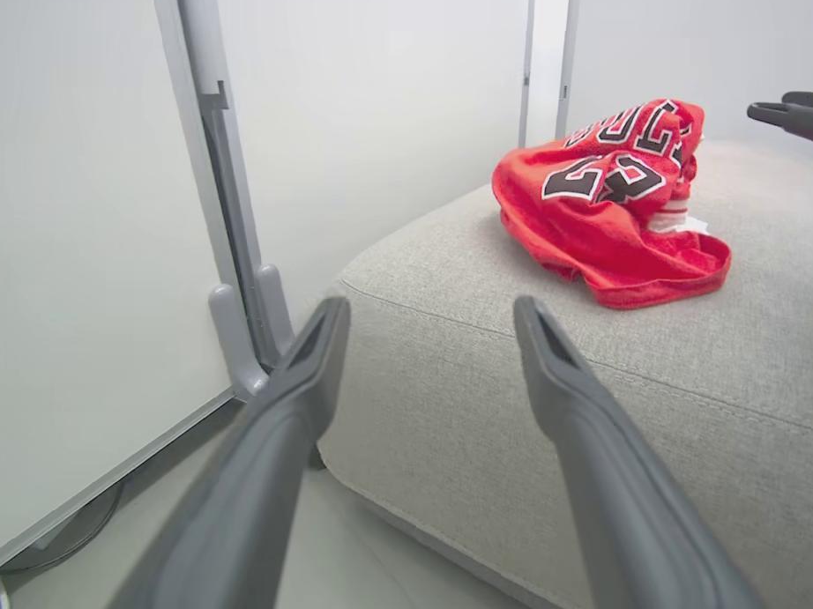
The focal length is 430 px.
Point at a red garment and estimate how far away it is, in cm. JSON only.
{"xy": [595, 184], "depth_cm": 32.0}
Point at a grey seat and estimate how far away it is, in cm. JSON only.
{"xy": [807, 382], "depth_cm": 24.1}
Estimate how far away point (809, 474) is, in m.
0.222
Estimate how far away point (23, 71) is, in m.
0.364
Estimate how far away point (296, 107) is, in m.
0.641
